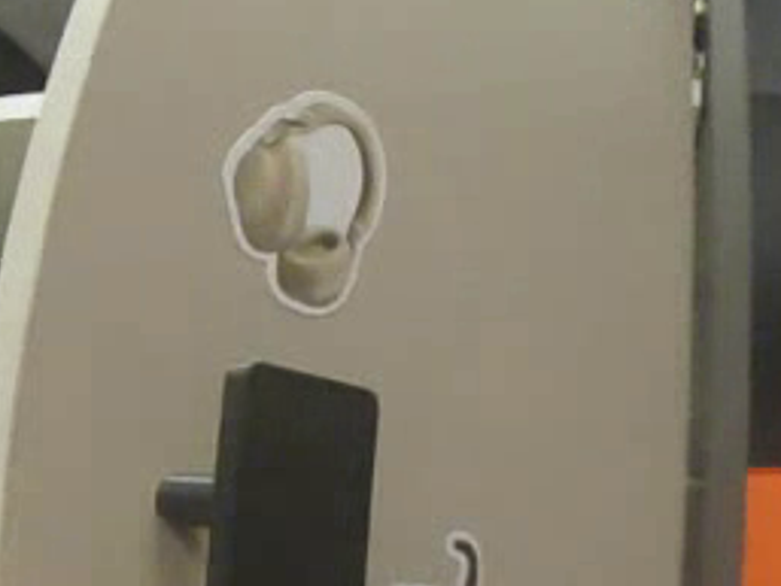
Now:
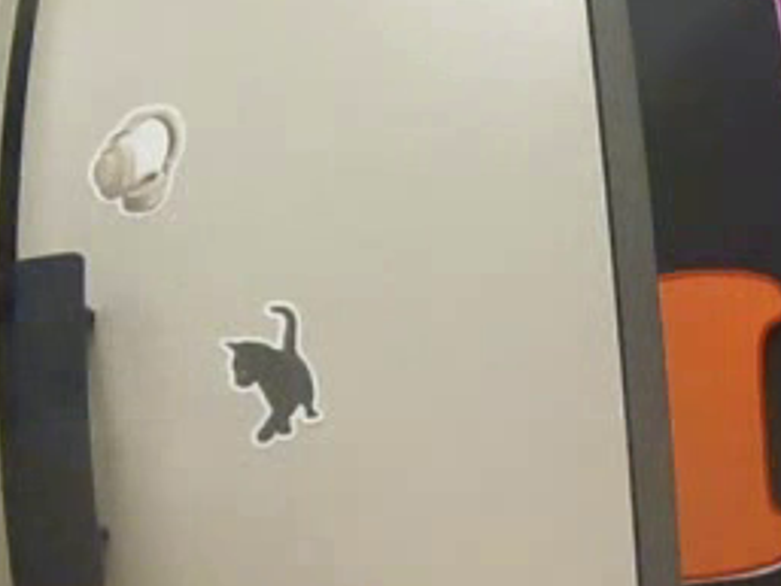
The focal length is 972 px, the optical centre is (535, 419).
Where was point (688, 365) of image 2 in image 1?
[760, 565]
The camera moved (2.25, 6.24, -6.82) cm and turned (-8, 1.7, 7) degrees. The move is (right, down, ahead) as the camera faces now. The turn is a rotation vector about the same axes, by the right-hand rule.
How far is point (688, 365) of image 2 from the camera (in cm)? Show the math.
Match in image 1: (760, 565)
Lens distortion: too large to triangulate
Estimated depth ≈ 81.4 cm
